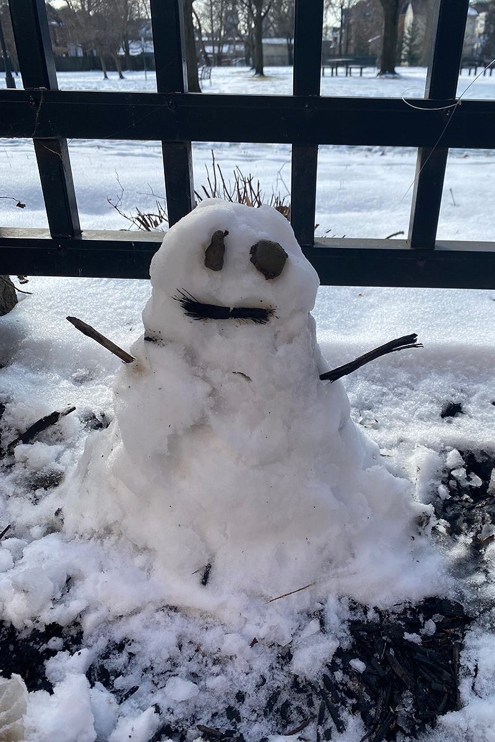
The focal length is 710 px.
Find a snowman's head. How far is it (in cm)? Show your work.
Position in the image: (228, 270)
Opposite edges: (152, 283), (304, 256)
Size in pixels = √((304 - 152)² + (283 - 256)²) = 154 px
Real size ≈ 12.8 cm
Distance from the camera = focal length · real size / size in pixels = 710 · 12.8 / 154 = 59.0 cm
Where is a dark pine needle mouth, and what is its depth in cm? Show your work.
Position in the image: (221, 311)
Opposite edges: (173, 297), (271, 316)
Size in pixels = √((271 - 173)² + (316 - 297)²) = 100 px
Real size ≈ 8.4 cm
Distance from the camera = focal length · real size / size in pixels = 710 · 8.4 / 100 = 59.6 cm
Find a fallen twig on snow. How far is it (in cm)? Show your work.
Position in the image: (372, 356)
Opposite edges: (320, 378), (417, 336)
Size in pixels = √((417 - 320)² + (378 - 336)²) = 106 px
Real size ≈ 9.3 cm
Distance from the camera = focal length · real size / size in pixels = 710 · 9.3 / 106 = 62.3 cm
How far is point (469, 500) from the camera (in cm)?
75.8
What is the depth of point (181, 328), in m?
0.616
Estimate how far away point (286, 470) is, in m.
0.634
